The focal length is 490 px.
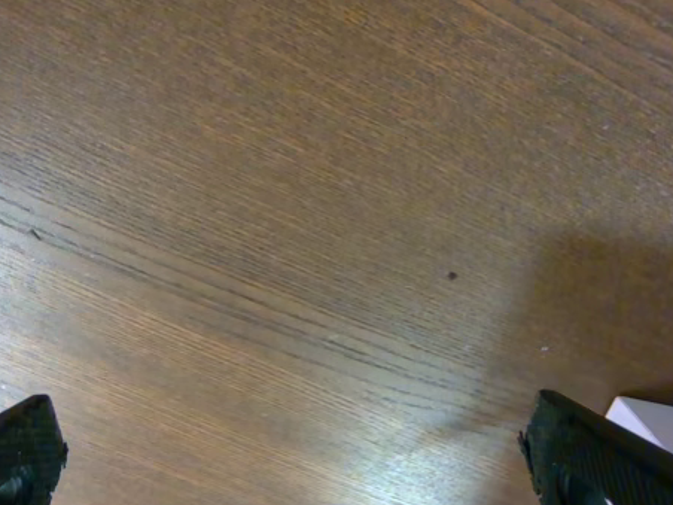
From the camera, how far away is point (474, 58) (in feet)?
0.62

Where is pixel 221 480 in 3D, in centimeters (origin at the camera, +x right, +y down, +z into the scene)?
(-6.5, 12.8, 26.8)

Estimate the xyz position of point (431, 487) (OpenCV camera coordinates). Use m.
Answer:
(0.051, 0.129, 0.269)

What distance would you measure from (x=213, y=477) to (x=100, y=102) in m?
0.20

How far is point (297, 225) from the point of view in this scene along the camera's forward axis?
21.2 centimetres

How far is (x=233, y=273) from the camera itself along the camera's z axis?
22.0 cm

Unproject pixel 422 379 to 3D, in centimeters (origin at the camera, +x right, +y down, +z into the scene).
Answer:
(4.1, 6.2, 24.2)

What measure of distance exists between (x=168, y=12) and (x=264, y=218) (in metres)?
0.09

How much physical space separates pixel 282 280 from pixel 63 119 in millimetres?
116

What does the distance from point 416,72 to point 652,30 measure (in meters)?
0.09

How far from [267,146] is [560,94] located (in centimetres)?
11.7

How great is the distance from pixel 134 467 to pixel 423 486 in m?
0.16

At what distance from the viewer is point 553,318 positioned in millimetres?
230

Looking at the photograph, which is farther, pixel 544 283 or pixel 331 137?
pixel 544 283

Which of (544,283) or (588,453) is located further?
(544,283)

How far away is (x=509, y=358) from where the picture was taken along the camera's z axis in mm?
238

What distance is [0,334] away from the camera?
9.12 inches

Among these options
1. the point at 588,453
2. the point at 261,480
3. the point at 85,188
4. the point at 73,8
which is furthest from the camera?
the point at 261,480

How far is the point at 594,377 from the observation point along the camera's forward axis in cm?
24.2

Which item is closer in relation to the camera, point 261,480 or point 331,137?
point 331,137

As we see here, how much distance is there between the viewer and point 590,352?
0.24 meters

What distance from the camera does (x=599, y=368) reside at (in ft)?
0.79

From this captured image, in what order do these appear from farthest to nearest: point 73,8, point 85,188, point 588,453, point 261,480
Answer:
point 261,480 → point 85,188 → point 73,8 → point 588,453
